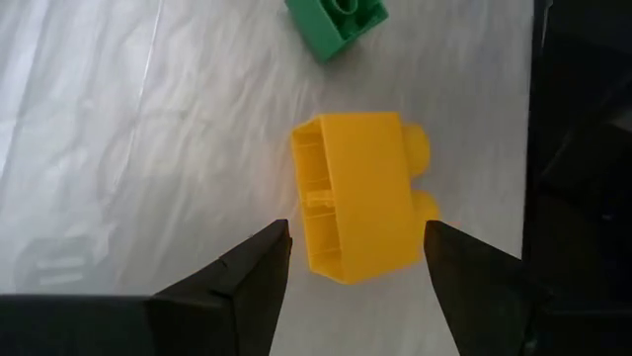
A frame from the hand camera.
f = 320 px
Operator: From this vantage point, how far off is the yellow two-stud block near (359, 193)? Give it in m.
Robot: Its depth is about 0.124 metres.
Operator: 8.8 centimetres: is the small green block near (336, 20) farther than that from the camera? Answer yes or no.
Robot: yes
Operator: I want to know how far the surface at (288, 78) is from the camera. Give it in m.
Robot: Depth: 0.147 metres.
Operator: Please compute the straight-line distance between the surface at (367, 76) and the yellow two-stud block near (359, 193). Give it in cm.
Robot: Around 7.4 centimetres, point to point.
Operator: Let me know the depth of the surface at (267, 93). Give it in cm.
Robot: Depth: 14.1 centimetres.
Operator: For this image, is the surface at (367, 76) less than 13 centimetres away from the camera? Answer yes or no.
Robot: no
